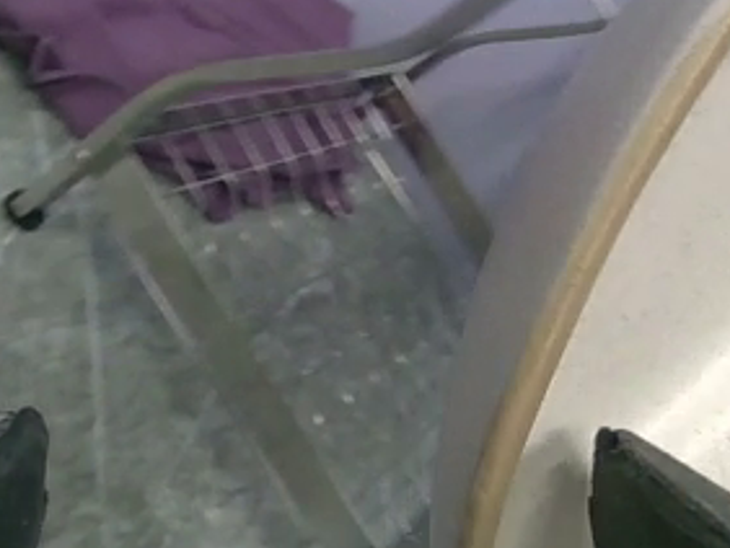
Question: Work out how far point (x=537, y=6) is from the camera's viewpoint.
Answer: 87.1 centimetres

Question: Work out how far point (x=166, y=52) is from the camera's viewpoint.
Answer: 67.1 centimetres

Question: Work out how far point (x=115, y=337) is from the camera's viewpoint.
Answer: 55.6 centimetres

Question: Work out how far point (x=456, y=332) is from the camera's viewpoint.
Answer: 86.3 centimetres

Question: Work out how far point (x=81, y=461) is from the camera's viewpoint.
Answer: 49.8 centimetres

